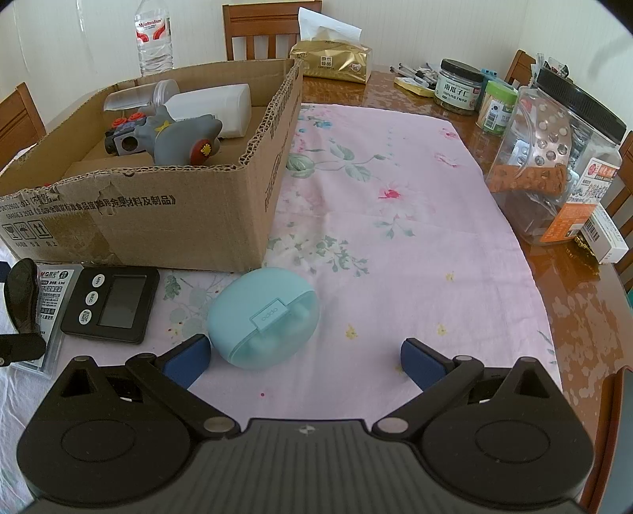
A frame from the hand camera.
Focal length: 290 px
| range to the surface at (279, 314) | 0.132 m |
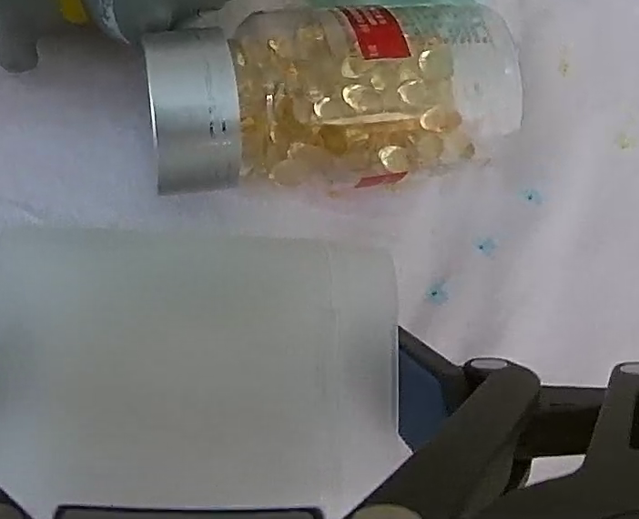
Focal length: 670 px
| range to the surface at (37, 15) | 0.153 m |
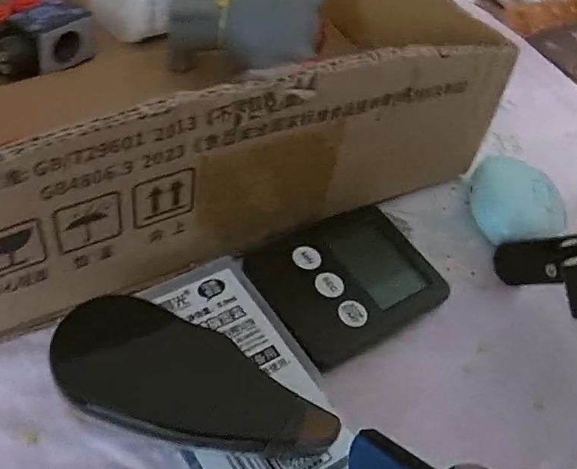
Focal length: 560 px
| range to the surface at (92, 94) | 0.242 m |
